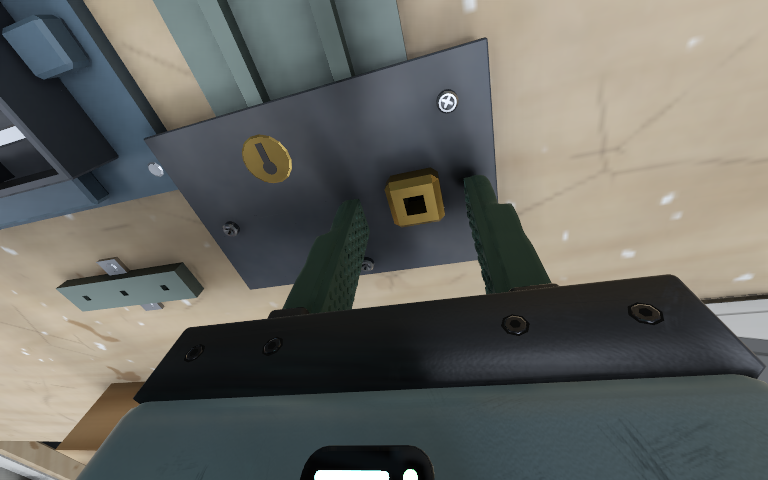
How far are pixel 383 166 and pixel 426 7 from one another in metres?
0.067

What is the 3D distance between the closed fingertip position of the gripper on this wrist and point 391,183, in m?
0.016

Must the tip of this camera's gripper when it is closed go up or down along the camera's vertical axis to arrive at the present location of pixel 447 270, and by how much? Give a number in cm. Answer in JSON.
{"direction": "down", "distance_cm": 3.7}

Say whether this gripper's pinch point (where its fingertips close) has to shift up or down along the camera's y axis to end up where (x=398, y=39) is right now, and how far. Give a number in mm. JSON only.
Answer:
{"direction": "up", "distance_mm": 68}

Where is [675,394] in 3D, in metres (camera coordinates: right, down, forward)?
(0.039, 0.021, 0.041)

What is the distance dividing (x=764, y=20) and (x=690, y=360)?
6.29 inches

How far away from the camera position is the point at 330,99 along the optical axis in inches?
5.36

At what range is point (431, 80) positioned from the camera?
0.418 ft

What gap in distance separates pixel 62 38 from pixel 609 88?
0.785 ft

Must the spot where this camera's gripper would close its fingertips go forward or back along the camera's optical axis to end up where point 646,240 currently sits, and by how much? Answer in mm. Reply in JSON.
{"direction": "forward", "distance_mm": 27}

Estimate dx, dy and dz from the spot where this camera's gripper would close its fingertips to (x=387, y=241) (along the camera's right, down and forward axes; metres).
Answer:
(-0.012, 0.018, 0.028)

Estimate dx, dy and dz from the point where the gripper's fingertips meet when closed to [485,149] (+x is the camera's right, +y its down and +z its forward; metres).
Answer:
(0.032, -0.025, -0.009)

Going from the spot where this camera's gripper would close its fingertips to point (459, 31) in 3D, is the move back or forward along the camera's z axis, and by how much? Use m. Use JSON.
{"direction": "back", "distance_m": 0.022}

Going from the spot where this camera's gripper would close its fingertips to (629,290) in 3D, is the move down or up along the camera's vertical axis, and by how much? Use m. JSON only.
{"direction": "down", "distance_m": 0.026}

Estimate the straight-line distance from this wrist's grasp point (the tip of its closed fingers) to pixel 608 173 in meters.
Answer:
0.102

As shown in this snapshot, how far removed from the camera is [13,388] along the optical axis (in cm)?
40.8

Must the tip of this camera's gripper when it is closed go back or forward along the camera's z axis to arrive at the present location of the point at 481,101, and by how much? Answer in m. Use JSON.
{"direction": "back", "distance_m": 0.021}

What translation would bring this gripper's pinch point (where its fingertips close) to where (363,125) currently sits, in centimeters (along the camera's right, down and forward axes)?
(-2.4, -3.6, -1.0)

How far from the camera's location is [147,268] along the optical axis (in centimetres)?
23.6

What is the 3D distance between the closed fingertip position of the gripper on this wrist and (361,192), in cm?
3.0
